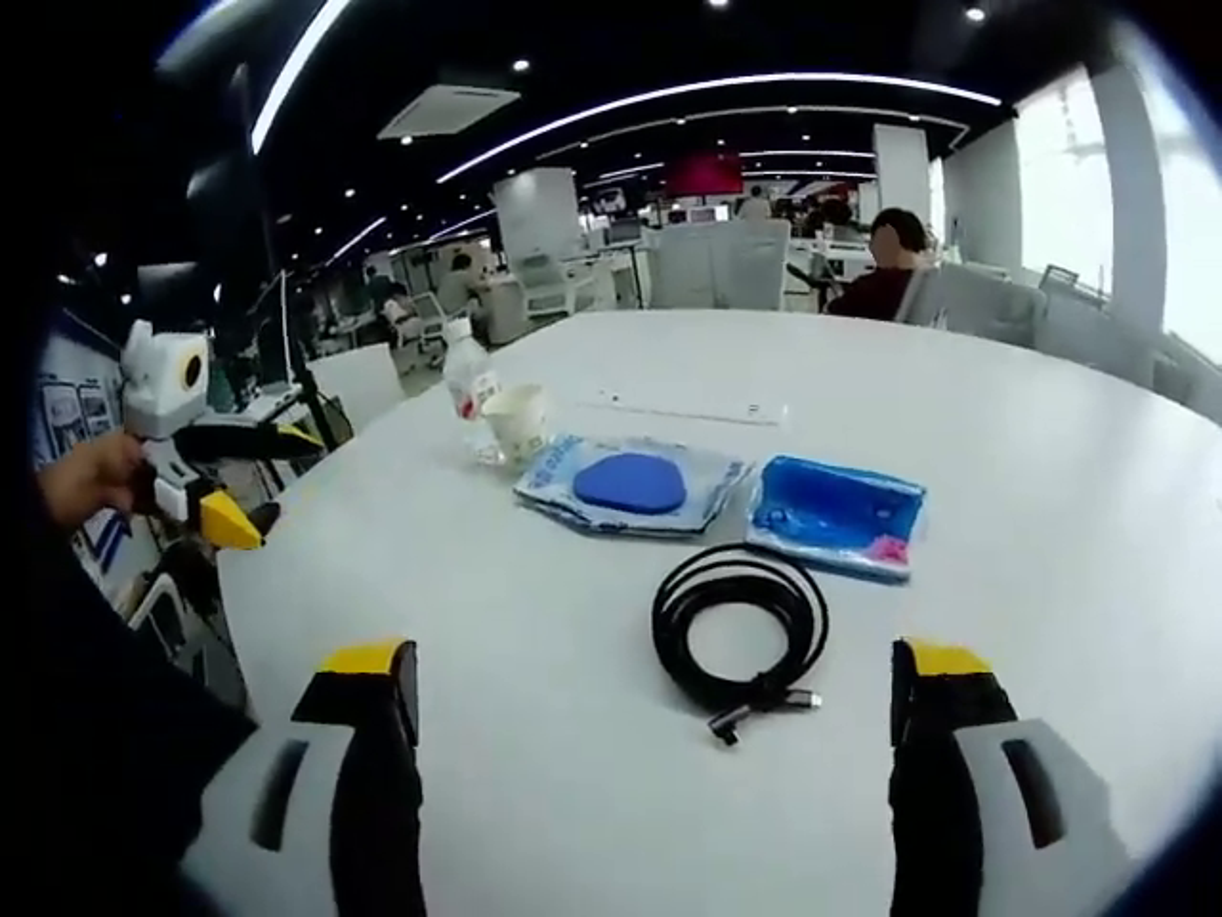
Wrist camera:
Question: Do you know how wide the cup at (516,411) is (centimeters)?
Answer: 6.3 centimeters

Question: How much distance separates the camera from the cup at (516,411) (centimeters)?
Answer: 40.7 centimeters

